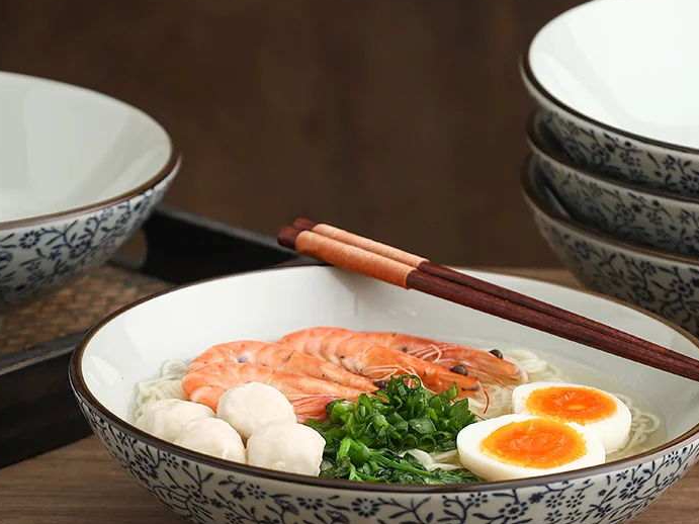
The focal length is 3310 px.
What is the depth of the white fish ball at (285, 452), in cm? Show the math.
Endpoints: (245, 448), (324, 448)
Physical span ≈ 2.8 cm
Span in the image = 324 − 245 = 79 px
Distance from the camera = focal length × physical span / span in the image = 3310 × 2.8 / 79 = 117.3 cm
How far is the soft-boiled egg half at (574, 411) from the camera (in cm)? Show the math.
Endpoints: (515, 388), (628, 439)
Physical span ≈ 4.8 cm
Span in the image = √((628 − 515)² + (439 − 388)²) = 124 px
Distance from the camera = focal length × physical span / span in the image = 3310 × 4.8 / 124 = 128.1 cm
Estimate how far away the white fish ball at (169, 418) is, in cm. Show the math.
Endpoints: (135, 424), (213, 413)
Physical span ≈ 2.9 cm
Span in the image = √((213 − 135)² + (424 − 413)²) = 79 px
Distance from the camera = focal length × physical span / span in the image = 3310 × 2.9 / 79 = 121.5 cm
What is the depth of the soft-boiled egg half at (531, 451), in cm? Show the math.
Endpoints: (458, 457), (595, 436)
Physical span ≈ 5.1 cm
Span in the image = √((595 − 458)² + (457 − 436)²) = 139 px
Distance from the camera = focal length × physical span / span in the image = 3310 × 5.1 / 139 = 121.4 cm
